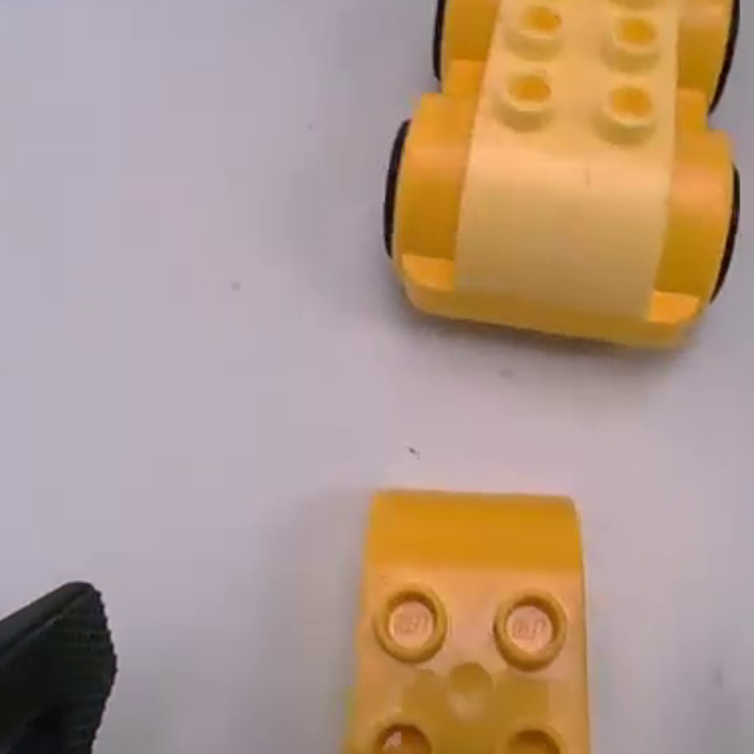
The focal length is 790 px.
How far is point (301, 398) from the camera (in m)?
0.15
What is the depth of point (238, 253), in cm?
16.2
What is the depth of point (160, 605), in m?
0.13
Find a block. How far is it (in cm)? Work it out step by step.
Position in the image: (470, 698)
Edge pixels: (355, 653), (585, 653)
Span in the image = 585 - 355 = 230 px
True span ≈ 3.1 cm
Distance = focal length * true span / span in the image = 790 * 3.1 / 230 = 10.6 cm
